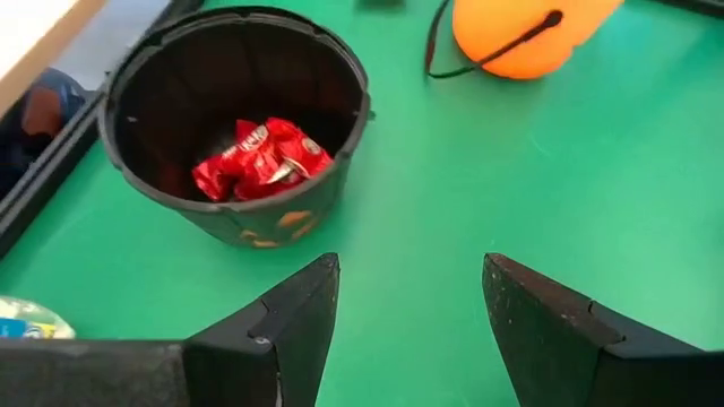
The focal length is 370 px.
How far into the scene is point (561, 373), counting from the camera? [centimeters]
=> Around 6.7cm
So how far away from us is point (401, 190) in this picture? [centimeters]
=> Around 38.2cm
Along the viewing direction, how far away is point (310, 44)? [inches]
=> Around 11.7in
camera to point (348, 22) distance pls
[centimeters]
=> Around 47.2cm
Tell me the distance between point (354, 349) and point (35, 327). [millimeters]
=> Around 231mm
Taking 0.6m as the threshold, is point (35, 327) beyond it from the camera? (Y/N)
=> N
